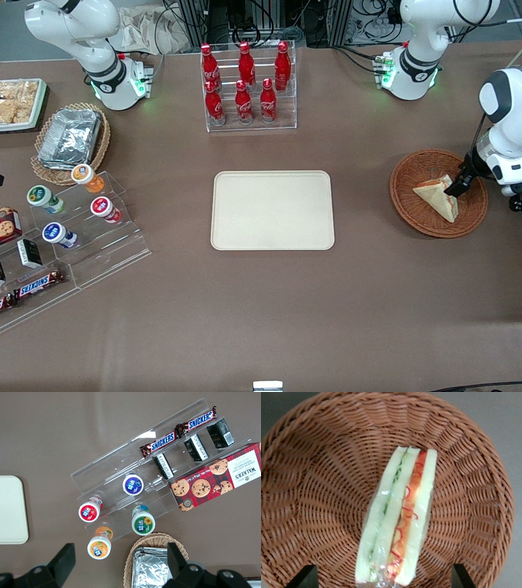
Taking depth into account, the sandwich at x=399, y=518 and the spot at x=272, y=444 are 147 mm apart.
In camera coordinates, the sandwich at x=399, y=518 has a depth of 210 mm.
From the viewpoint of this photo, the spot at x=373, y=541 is 198 mm away.
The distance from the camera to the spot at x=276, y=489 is 272 mm.
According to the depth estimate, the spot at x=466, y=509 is 283 mm from the camera.
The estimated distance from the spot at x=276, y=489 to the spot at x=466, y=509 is 225 mm.
